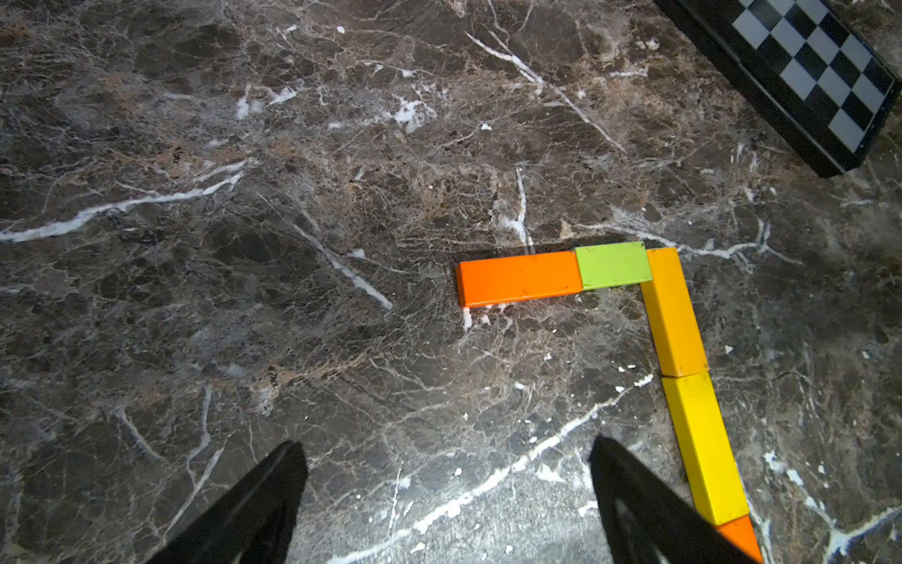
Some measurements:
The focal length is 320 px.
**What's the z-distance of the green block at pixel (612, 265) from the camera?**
236mm

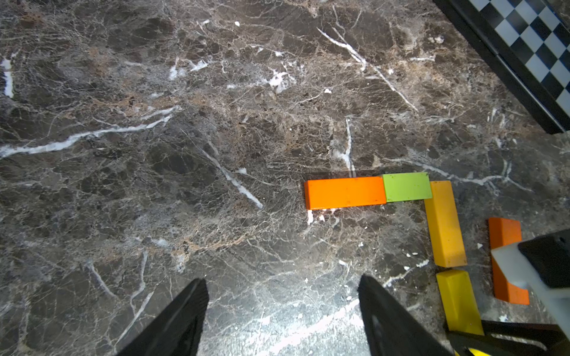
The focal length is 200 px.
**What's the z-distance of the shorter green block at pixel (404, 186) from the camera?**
228mm

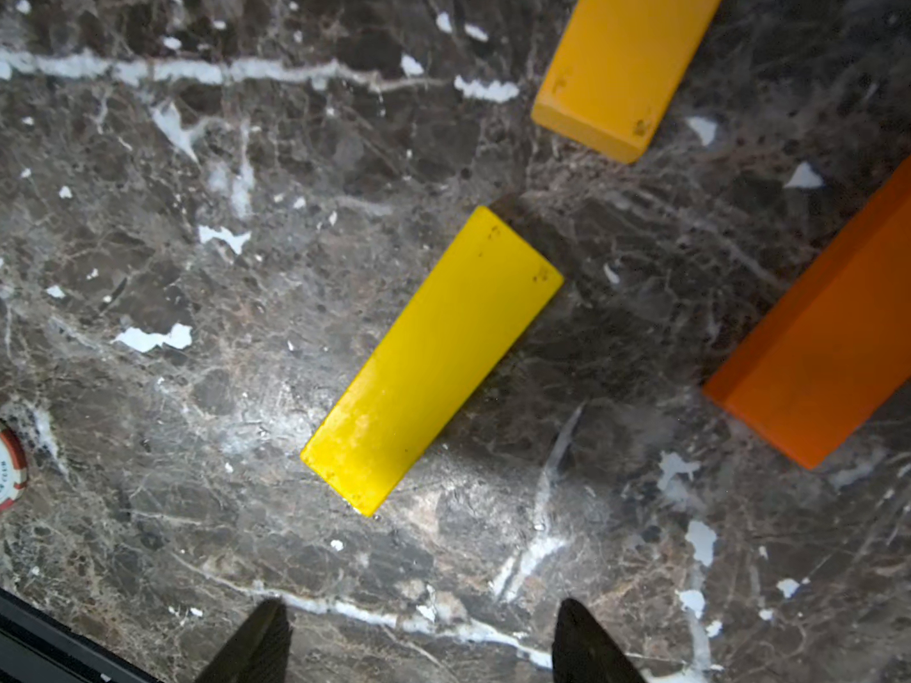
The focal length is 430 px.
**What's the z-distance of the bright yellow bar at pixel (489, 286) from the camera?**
116mm

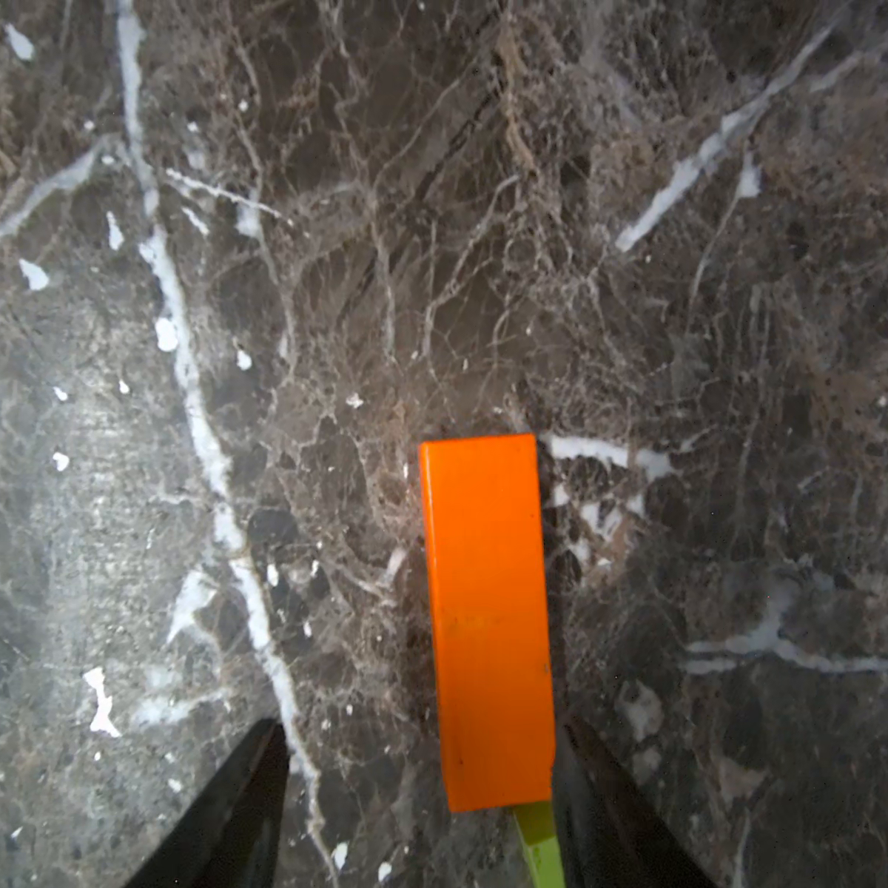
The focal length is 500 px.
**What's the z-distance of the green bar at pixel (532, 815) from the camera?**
138mm

